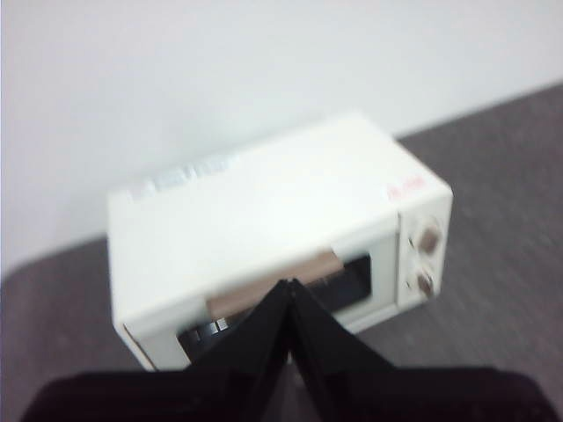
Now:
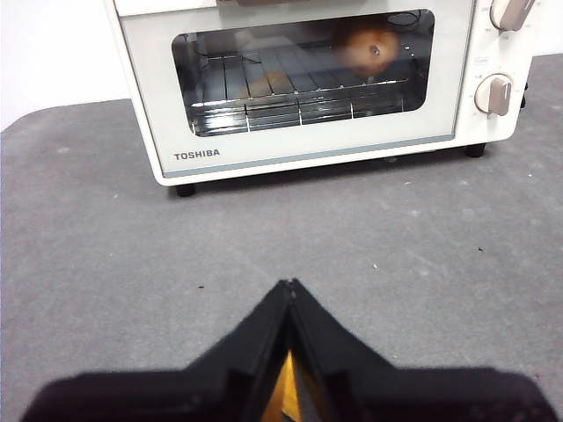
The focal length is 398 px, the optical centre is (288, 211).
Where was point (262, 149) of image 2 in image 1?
hidden
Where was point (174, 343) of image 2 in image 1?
out of view
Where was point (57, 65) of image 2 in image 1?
[25, 225]
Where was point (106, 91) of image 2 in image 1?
[77, 234]
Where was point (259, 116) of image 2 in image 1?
hidden
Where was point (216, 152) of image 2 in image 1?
hidden
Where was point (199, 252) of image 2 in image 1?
out of view
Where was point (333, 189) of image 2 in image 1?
hidden
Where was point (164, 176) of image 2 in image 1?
hidden
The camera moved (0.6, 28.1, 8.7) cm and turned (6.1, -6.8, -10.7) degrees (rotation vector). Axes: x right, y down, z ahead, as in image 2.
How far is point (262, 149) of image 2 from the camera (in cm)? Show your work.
In image 1: hidden, so can't triangulate
Depth ≈ 38.6 cm
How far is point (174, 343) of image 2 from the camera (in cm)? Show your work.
In image 1: out of view, so can't triangulate
Depth ≈ 26.6 cm
